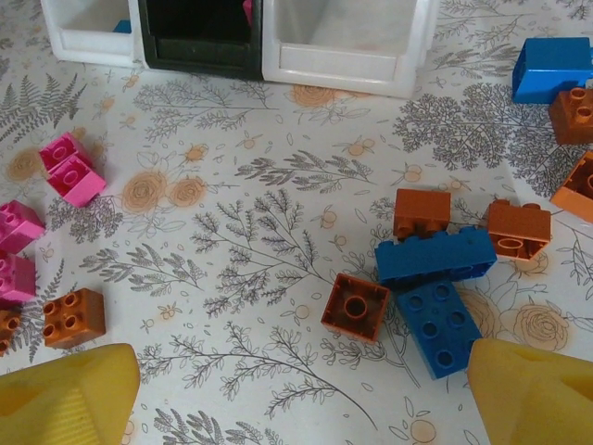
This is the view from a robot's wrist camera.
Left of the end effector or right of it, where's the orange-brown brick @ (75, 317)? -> Left
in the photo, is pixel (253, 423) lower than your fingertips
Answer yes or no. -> Yes
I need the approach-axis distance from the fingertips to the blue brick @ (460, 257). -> 10.1 centimeters
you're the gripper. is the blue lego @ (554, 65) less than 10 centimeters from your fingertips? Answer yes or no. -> No
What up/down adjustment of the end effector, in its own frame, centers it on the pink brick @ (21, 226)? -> Down 5.5 centimeters
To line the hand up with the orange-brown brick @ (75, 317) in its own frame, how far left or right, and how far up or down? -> Left 14.9 centimeters, then down 8.7 centimeters
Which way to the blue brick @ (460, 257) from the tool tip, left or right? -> Right
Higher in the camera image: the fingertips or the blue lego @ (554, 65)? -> The blue lego @ (554, 65)
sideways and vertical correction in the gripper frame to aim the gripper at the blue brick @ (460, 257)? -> Right 8.8 centimeters, then down 2.9 centimeters
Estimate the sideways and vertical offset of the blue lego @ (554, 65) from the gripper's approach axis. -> Right 17.1 centimeters, then up 6.6 centimeters
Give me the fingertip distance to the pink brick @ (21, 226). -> 30.4 centimeters
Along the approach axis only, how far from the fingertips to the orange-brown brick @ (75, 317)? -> 12.1 centimeters
